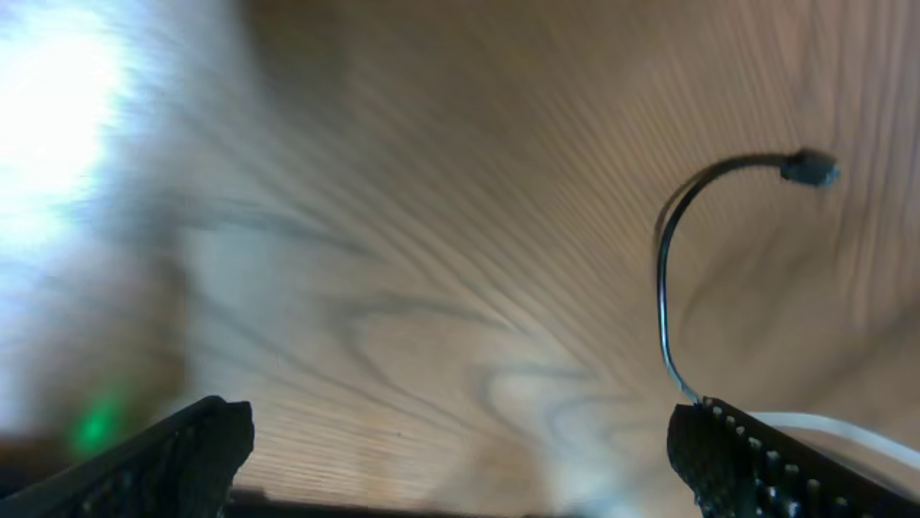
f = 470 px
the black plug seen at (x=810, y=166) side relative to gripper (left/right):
Right.
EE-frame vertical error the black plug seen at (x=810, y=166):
Up 0.4 centimeters.
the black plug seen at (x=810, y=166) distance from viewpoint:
26.2 centimeters.
